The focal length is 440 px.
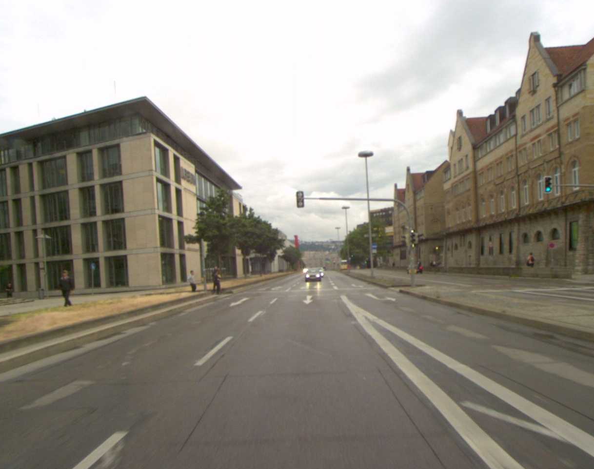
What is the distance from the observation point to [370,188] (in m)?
43.4

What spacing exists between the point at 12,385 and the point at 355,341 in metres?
6.29

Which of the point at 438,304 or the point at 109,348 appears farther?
the point at 438,304

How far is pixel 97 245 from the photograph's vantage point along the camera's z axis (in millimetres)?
47086

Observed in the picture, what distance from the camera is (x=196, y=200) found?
5614cm

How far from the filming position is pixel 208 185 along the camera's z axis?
65.0 metres

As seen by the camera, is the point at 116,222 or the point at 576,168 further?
the point at 116,222

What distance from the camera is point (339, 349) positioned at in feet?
27.9

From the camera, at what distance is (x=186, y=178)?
52436mm

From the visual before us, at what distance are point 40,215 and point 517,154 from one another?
166ft

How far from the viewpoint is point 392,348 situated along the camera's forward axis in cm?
834

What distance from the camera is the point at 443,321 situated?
38.7 ft

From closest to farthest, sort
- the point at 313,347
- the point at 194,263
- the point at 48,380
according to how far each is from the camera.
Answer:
the point at 48,380 < the point at 313,347 < the point at 194,263

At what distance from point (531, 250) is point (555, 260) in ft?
15.0

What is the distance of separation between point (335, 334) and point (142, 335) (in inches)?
202

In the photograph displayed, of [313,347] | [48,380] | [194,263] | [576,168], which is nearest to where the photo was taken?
[48,380]

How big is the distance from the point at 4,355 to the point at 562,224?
4023cm

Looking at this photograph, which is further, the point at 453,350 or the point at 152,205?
the point at 152,205

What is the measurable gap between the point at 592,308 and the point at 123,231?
154ft

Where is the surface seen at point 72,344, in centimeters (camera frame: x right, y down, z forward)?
(-486, 240, 949)

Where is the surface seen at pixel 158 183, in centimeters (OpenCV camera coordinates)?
(-1332, -472, 4341)

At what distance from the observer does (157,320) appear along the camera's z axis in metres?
14.5

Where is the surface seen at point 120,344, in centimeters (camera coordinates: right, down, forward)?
(-411, 259, 1019)
